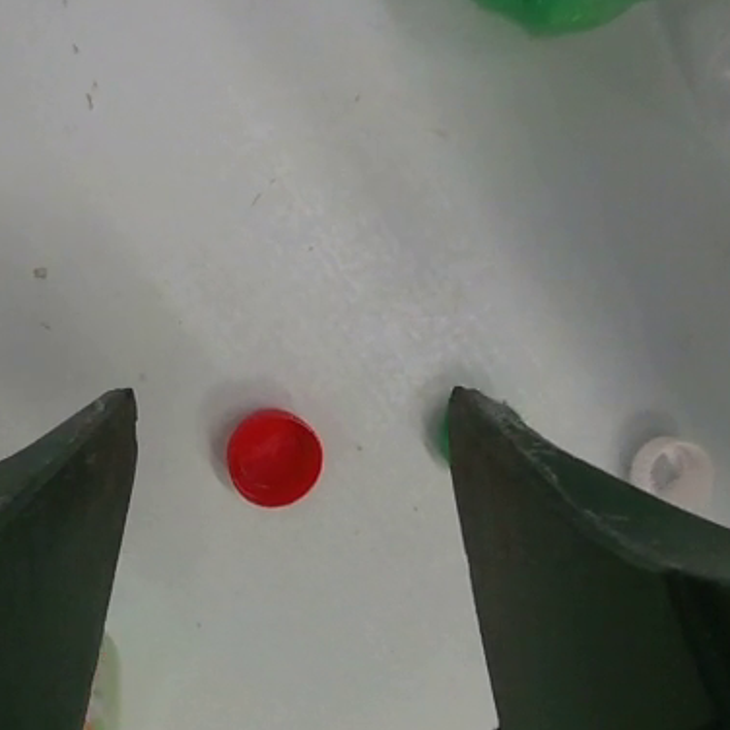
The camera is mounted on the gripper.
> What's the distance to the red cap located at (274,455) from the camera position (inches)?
about 10.4 in
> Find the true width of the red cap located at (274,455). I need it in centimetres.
about 3.3 cm
